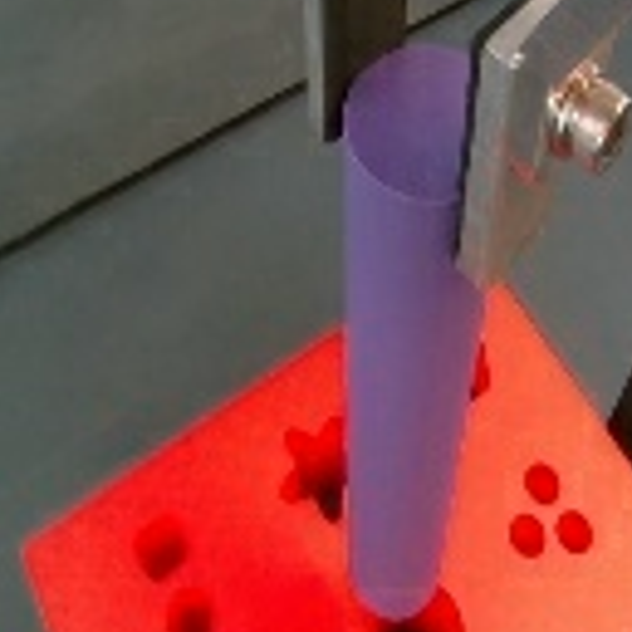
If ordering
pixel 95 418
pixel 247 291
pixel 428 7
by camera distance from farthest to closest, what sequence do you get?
pixel 428 7 > pixel 247 291 > pixel 95 418

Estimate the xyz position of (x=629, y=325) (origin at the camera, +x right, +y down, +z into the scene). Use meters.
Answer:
(0.175, 0.004, 0.416)

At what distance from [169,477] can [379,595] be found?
11.0 cm

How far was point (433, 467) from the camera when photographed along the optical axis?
0.194 m

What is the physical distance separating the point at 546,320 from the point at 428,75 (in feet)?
0.958

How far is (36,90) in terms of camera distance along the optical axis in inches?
16.84

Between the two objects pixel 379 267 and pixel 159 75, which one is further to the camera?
pixel 159 75

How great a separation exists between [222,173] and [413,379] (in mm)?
317

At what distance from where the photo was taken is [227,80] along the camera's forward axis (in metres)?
0.475

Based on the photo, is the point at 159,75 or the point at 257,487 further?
the point at 159,75

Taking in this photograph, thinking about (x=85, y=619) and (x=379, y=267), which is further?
(x=85, y=619)

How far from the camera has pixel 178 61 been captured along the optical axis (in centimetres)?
45.9

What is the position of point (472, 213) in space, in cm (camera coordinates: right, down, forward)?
(2.6, -1.3, 12.5)

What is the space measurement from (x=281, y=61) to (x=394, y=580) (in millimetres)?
314

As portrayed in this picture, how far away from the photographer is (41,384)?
399mm

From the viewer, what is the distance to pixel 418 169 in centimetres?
13.9

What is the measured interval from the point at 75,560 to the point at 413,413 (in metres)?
0.181

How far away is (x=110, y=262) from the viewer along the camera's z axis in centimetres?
43.5

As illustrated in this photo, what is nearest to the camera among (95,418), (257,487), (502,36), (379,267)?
(502,36)

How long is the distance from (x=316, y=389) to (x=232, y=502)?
53 millimetres

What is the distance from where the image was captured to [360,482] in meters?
0.210

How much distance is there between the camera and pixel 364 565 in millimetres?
240

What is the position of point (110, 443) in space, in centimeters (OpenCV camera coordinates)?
(-10.0, 4.7, 38.5)
